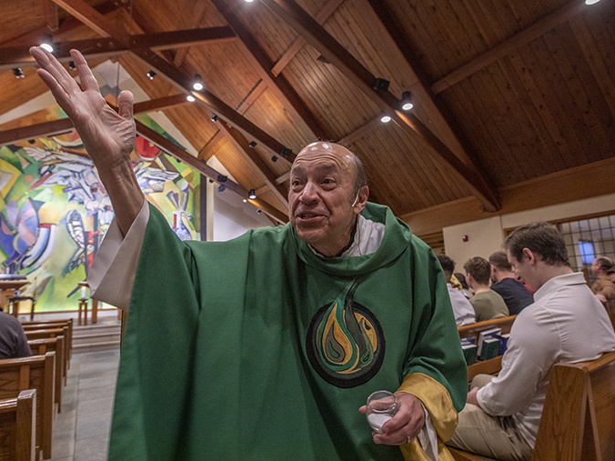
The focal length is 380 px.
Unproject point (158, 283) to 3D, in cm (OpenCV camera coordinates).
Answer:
(-32, 11, 82)

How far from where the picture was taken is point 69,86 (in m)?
0.85

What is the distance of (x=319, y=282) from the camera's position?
108cm

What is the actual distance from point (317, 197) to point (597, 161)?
6210 mm

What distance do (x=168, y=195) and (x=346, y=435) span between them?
32.4ft

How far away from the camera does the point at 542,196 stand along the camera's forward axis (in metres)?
6.14

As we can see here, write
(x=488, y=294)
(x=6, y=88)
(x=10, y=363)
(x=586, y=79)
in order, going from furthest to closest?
(x=6, y=88), (x=586, y=79), (x=488, y=294), (x=10, y=363)

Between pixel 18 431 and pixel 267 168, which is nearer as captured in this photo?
pixel 18 431

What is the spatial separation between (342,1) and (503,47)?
2259mm

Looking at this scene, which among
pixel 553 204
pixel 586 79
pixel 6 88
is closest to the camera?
pixel 586 79

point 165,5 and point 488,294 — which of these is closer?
point 488,294

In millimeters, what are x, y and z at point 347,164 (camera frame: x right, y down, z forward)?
(129, -211, 1192)

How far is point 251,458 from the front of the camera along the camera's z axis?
33.8 inches

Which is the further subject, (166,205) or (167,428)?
(166,205)

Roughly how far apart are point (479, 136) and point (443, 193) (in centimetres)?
156

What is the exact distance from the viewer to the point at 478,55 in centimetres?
517

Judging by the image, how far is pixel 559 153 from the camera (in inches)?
224

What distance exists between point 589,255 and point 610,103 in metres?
2.24

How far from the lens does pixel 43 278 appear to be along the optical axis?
25.8ft

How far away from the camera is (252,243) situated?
1075mm

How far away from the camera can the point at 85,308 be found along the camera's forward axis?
295 inches

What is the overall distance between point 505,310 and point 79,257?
848 cm

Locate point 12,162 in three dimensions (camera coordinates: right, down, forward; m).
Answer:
(-6.24, -1.44, 7.98)
